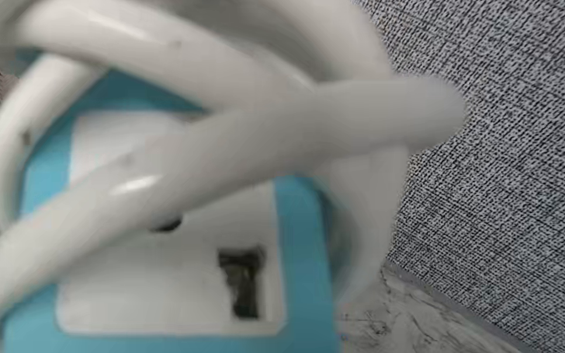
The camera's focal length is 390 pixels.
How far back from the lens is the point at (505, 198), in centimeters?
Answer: Looks like 45.7 centimeters.
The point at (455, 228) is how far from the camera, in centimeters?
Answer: That's 49.1 centimeters.
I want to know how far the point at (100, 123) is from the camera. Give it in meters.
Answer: 0.065 meters from the camera.
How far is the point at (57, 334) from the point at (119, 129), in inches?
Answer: 1.3 inches or so.
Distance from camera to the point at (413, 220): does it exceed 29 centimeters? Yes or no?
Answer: Yes
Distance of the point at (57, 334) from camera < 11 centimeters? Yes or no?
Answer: Yes
